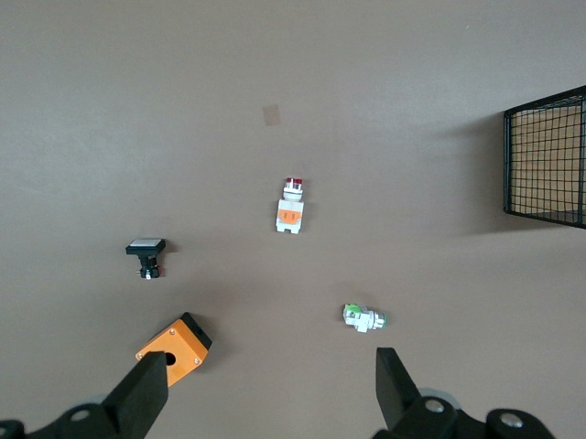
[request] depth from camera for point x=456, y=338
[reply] Estimated at 58.5 cm.
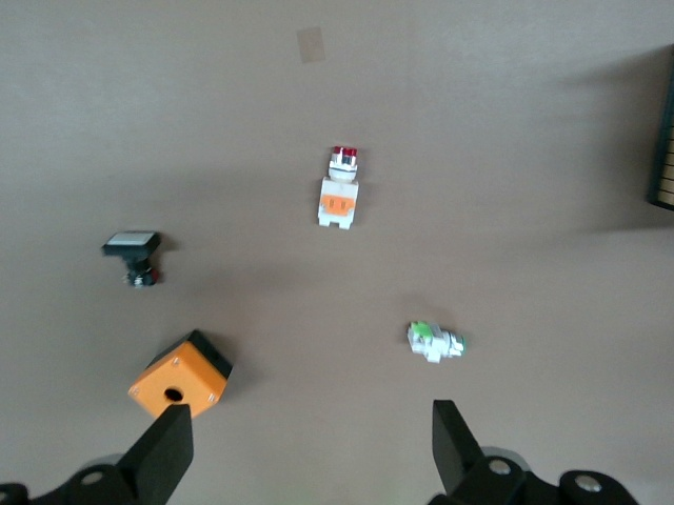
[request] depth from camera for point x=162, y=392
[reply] Estimated at 45.5 cm.
